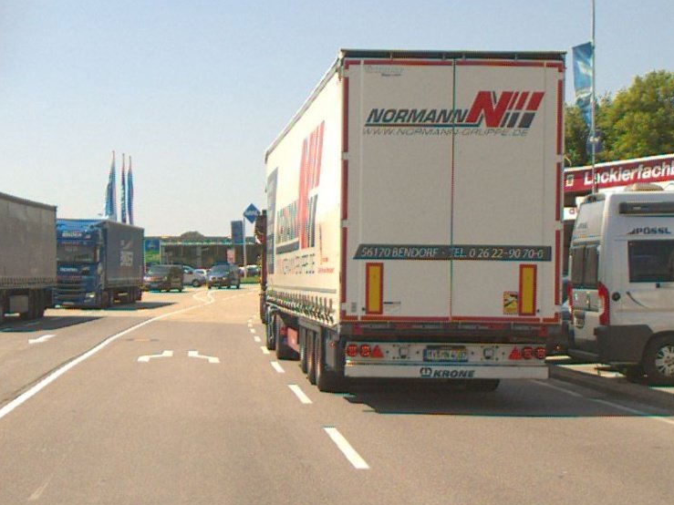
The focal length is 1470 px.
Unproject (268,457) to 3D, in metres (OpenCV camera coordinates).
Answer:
(-0.59, 1.67, 12.63)

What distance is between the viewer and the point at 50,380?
67.8 ft

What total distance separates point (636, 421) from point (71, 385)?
8.02m

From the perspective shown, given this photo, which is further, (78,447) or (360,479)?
(78,447)

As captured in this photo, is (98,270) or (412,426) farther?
(98,270)

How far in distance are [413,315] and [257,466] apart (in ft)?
15.4

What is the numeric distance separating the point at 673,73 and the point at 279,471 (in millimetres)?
71872

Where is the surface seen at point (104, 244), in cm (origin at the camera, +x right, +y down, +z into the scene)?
(-1092, -35, 6850)

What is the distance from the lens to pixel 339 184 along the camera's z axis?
1684 centimetres

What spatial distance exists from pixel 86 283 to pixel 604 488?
5734 cm

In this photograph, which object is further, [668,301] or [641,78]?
[641,78]

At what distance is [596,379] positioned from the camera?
20949 millimetres

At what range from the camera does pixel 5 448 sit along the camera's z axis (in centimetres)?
1267

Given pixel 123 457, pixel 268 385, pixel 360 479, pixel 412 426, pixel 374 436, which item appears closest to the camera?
pixel 360 479

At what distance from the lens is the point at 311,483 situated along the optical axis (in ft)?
36.2

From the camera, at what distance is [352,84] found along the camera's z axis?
1643 centimetres

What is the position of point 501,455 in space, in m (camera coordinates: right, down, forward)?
(1.40, 1.67, 12.87)

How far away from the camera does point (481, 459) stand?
12655 millimetres

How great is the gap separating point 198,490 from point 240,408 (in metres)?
6.52

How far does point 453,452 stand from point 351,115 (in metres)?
4.72

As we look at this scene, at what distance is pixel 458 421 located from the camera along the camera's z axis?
15.7 m

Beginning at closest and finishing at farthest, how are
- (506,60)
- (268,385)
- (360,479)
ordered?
(360,479) → (506,60) → (268,385)

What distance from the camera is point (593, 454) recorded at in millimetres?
12814
